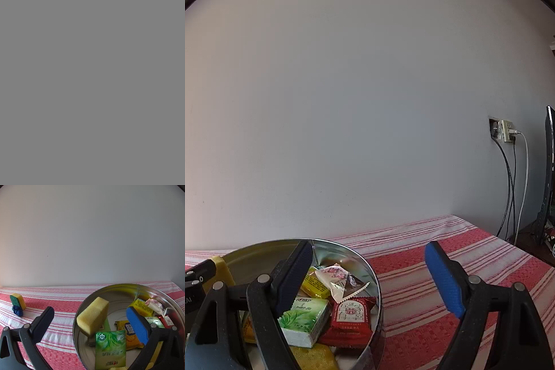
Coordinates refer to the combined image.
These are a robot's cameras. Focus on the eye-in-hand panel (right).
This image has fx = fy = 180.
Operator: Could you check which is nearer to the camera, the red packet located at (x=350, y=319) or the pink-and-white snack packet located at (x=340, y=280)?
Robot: Closer: the red packet
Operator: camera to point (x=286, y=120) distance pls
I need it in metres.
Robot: It's 0.327m away.
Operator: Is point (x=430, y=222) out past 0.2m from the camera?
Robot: Yes.
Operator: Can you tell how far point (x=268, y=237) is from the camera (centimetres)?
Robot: 36.0cm or so.
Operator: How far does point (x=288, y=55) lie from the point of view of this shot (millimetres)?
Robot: Point (x=288, y=55) sits about 293mm away.
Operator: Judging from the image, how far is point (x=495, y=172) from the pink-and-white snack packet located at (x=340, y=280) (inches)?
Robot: About 23.2in apart.
